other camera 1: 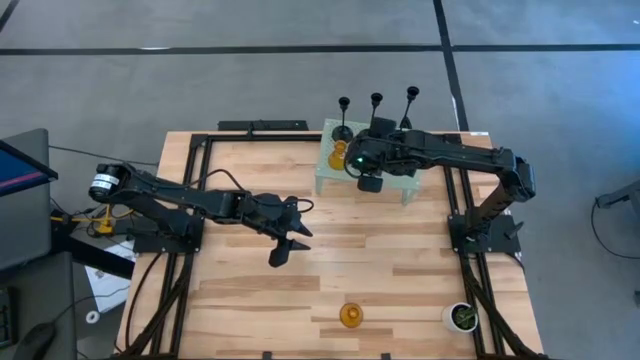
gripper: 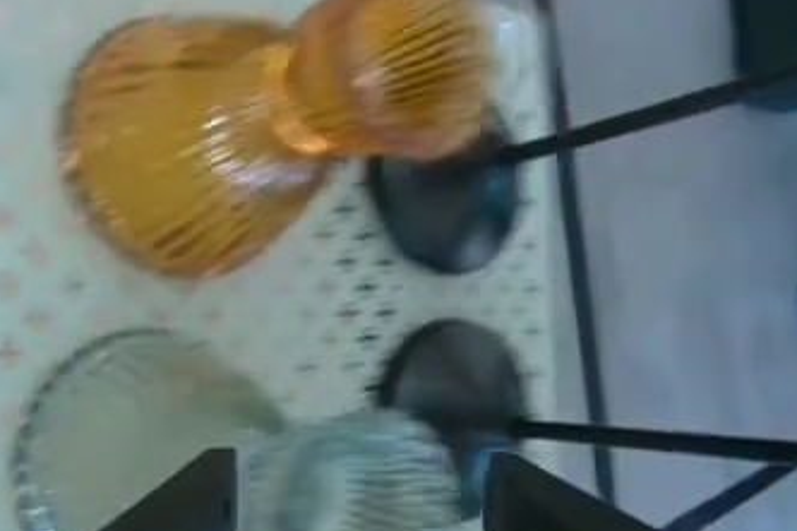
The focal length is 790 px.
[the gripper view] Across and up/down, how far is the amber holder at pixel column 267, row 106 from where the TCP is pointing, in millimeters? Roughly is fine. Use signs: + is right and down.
-16, -46
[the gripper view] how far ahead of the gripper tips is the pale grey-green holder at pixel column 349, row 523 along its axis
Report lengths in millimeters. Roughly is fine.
34
